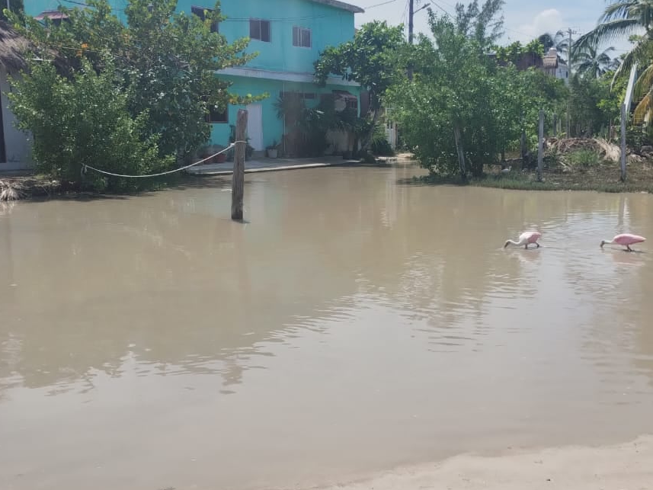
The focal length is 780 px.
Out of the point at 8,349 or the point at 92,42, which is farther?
the point at 92,42

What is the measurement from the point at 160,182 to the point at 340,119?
39.4 ft

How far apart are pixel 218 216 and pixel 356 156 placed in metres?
17.3

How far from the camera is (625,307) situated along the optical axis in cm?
753

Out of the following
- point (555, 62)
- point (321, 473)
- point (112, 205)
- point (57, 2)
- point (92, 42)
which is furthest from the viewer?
point (555, 62)

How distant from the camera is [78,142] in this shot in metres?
17.2

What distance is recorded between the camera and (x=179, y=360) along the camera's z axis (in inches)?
245

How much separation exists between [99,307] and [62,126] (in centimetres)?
1016

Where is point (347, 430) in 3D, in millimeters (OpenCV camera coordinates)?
(128, 1138, 4822)

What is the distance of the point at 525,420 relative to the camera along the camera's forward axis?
4.88 meters

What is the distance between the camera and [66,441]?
4.79 meters

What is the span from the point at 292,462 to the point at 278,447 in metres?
0.22

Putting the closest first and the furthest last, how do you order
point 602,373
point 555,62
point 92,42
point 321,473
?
1. point 321,473
2. point 602,373
3. point 92,42
4. point 555,62

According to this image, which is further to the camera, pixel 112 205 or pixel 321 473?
pixel 112 205

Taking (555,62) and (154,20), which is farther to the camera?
(555,62)

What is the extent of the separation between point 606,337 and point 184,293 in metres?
4.36

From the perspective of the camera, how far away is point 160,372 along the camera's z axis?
598 cm

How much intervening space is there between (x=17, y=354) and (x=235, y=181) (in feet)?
25.6

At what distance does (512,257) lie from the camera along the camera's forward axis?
33.5ft

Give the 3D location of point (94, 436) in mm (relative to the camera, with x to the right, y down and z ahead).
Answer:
(-1386, 1149, 4850)

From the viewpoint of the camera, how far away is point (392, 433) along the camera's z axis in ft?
15.6

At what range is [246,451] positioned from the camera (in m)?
4.56

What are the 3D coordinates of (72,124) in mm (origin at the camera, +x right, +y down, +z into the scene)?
(-5364, -2551, 17035)
